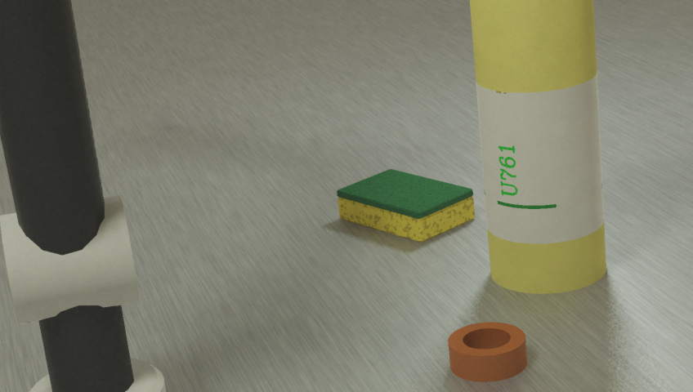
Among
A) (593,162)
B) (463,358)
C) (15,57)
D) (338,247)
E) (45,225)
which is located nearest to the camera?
(15,57)

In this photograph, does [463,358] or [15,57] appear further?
[463,358]

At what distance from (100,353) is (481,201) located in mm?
472

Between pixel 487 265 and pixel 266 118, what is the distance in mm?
512

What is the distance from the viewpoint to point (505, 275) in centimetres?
108.4

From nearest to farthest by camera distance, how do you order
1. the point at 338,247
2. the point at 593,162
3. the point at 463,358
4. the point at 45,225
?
the point at 45,225 → the point at 463,358 → the point at 593,162 → the point at 338,247

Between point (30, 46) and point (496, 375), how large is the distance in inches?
14.63

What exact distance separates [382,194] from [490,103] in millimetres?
215

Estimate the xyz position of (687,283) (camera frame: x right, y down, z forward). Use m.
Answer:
(0.250, 0.064, 1.061)

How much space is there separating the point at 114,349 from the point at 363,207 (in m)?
0.378

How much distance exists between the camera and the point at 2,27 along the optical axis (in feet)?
2.555

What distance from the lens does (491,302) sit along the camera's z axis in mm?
1066

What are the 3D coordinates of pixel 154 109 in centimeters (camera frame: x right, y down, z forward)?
(-22.1, -10.0, 167.1)

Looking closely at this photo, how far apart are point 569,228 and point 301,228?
283mm

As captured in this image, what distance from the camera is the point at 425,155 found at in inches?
55.37

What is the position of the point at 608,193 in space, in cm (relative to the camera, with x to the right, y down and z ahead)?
(22.7, -0.2, 125.6)

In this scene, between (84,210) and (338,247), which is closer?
(84,210)

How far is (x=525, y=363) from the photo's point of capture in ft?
3.159

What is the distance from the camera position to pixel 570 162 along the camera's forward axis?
1039mm

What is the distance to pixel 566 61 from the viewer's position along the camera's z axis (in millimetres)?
1015

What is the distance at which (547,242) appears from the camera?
105.7 centimetres

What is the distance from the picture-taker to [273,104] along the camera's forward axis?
5.362ft
